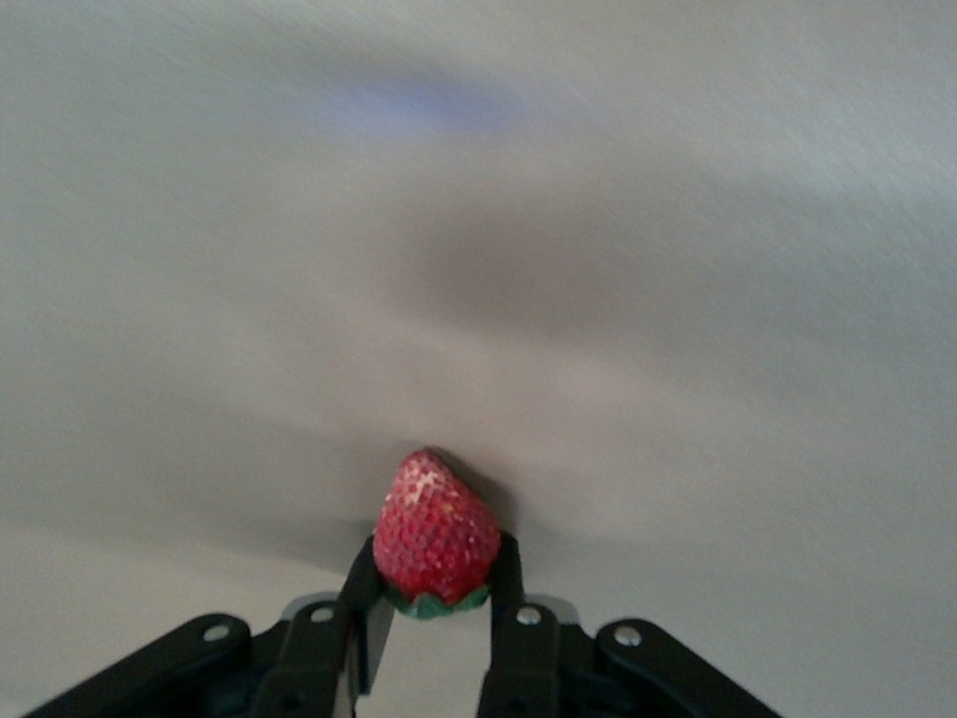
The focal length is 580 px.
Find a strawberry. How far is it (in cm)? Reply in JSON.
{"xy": [437, 539], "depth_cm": 12.8}
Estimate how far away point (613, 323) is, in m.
0.131
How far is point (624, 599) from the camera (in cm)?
16.0
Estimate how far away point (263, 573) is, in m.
0.166
